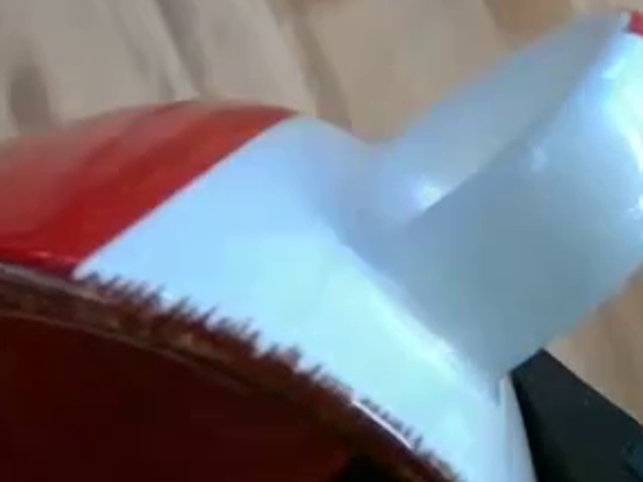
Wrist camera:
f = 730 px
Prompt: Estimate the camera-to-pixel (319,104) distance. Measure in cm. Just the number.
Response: 31.7

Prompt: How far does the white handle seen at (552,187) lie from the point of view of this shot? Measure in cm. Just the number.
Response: 7.0

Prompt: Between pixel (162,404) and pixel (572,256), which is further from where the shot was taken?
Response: pixel (162,404)

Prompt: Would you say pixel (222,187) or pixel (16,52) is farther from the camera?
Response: pixel (16,52)

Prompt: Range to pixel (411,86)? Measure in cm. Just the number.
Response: 31.5

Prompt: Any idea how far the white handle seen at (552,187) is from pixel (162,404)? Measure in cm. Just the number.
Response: 7.1

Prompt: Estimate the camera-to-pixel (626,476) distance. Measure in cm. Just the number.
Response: 6.3

